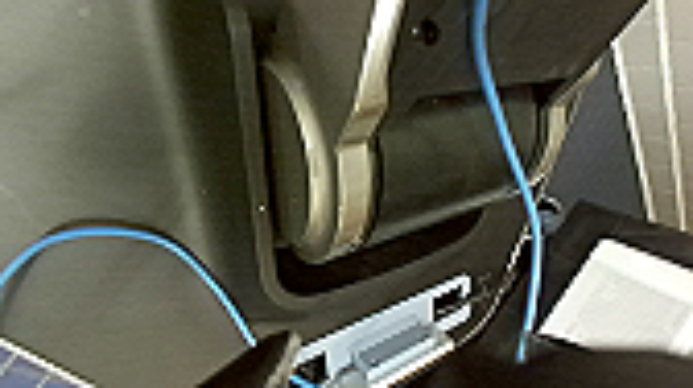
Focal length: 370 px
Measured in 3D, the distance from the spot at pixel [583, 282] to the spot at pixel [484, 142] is 30.1 inches.
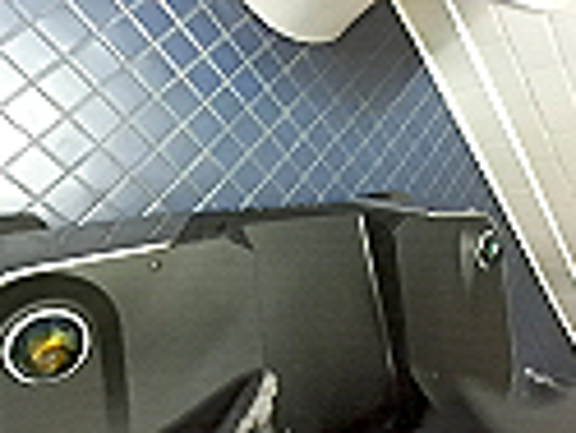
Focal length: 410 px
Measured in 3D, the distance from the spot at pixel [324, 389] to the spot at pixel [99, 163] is 16.5 inches.
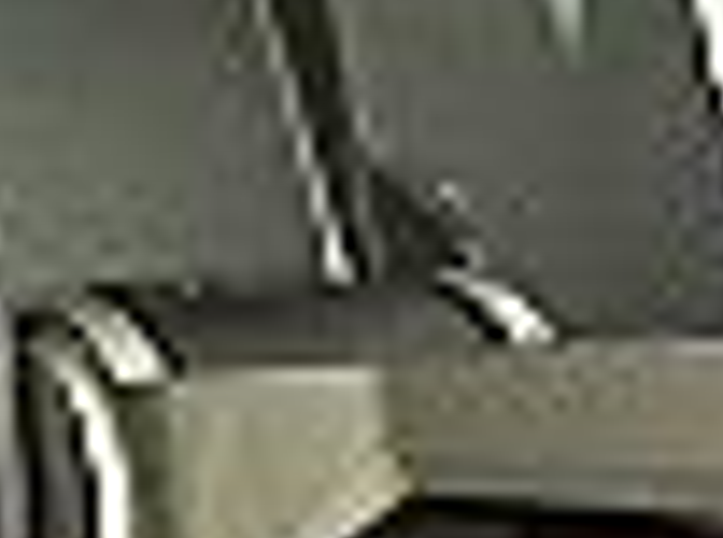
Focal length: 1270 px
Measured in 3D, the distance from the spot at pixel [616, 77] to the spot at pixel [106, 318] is 13.5 inches.
